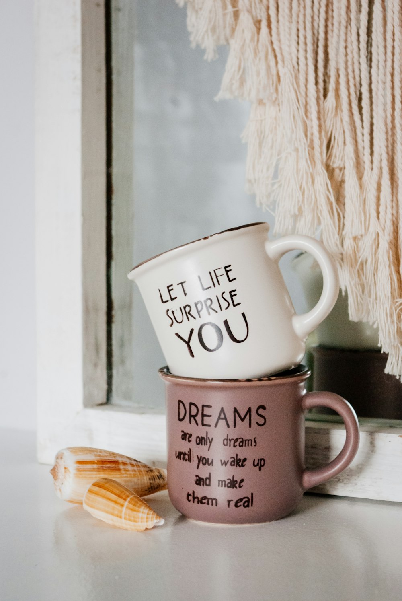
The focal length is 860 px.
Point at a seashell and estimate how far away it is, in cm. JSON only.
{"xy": [102, 466], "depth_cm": 52.2}
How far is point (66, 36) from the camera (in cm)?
61.7
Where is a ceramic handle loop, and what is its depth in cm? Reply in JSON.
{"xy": [327, 278], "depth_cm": 48.2}
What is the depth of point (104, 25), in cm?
63.3
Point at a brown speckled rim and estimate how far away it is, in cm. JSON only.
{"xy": [246, 381], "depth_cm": 47.6}
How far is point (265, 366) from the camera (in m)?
0.482
